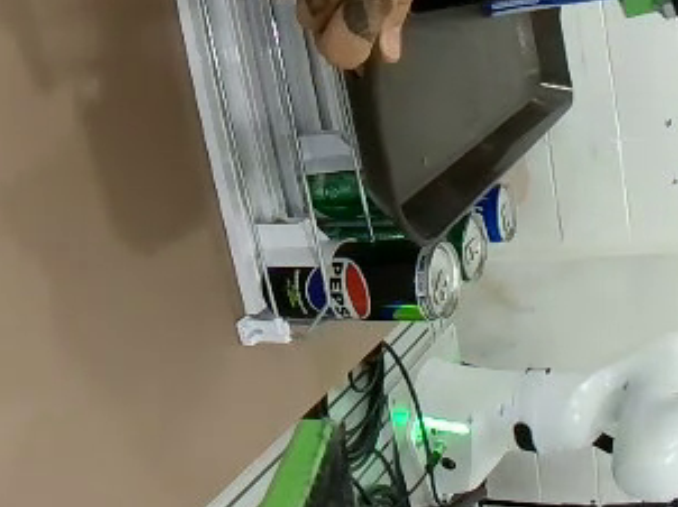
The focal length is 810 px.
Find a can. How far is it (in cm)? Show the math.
Pixel: (369, 281)
Edge pixels: (268, 280), (459, 280)
Size in pixels = 459 - 268 = 191 px
True size ~ 13.6 cm
Depth = focal length * true size / size in pixels = 810 * 13.6 / 191 = 57.7 cm
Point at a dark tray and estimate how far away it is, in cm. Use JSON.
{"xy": [479, 86], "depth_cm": 62.3}
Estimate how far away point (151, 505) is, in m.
0.468
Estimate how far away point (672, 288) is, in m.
2.016
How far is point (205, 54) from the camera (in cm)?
53.5
